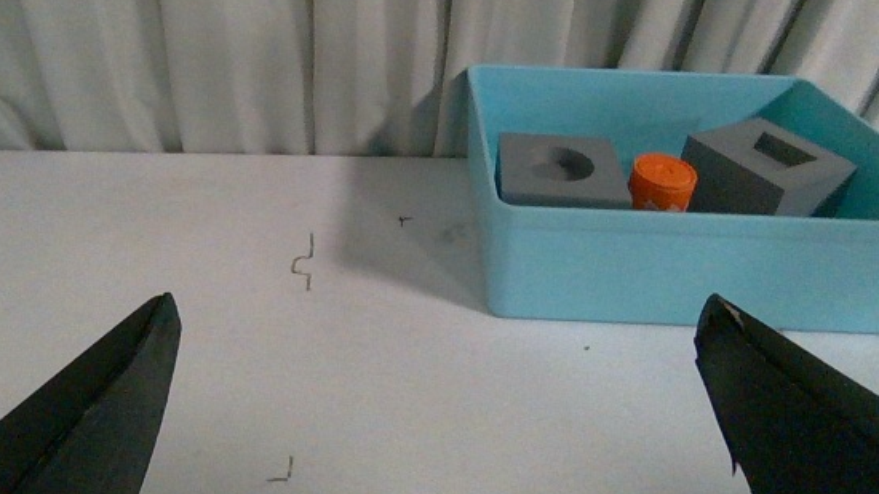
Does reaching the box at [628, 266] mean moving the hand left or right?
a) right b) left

a

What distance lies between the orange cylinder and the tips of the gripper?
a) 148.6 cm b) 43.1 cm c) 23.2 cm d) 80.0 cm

b

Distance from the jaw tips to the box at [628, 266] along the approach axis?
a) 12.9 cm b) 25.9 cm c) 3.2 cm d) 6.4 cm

b

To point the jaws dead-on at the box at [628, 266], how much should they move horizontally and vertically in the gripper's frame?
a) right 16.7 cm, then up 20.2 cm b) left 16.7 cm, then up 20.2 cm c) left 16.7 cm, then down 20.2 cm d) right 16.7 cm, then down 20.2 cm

d

